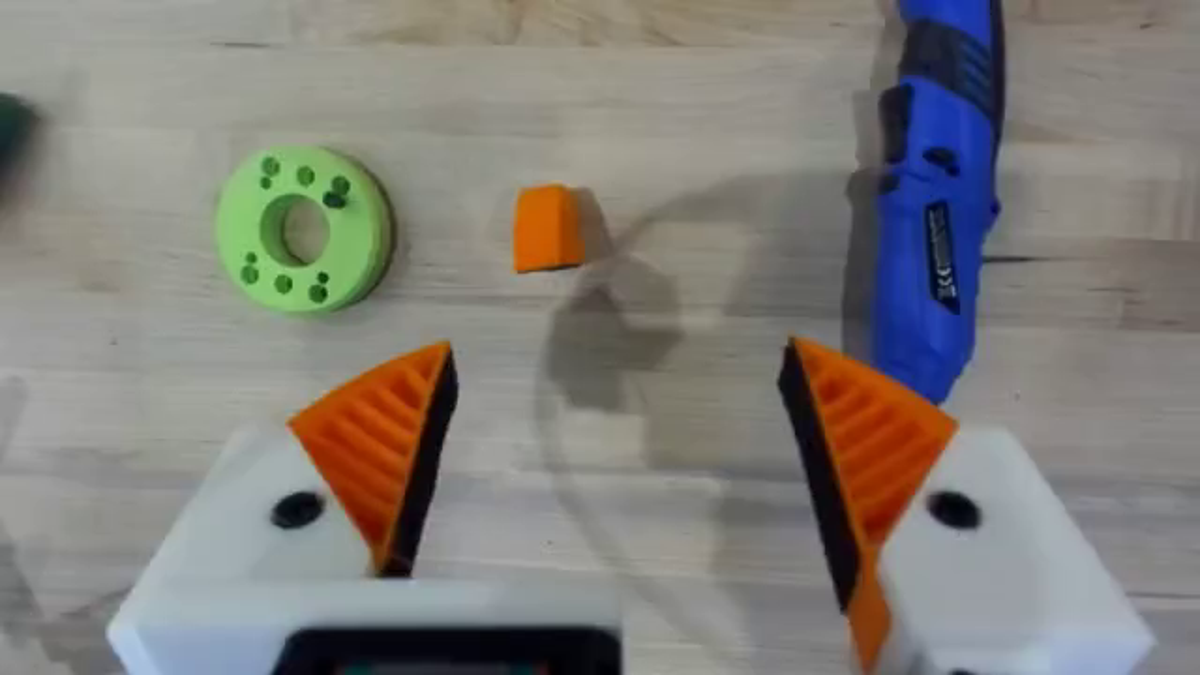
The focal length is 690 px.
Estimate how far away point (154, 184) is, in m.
0.382
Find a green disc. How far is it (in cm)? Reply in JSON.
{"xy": [302, 229], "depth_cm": 37.6}
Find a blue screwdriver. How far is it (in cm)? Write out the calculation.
Position in the image: (940, 188)
Edges: (876, 196), (998, 203)
Size in the image = sqrt((998 - 876)**2 + (203 - 196)**2) = 122 px
True size ~ 5.4 cm
Distance from the camera = focal length * true size / size in the image = 690 * 5.4 / 122 = 30.5 cm
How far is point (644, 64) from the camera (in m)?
0.354
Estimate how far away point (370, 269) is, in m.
0.357
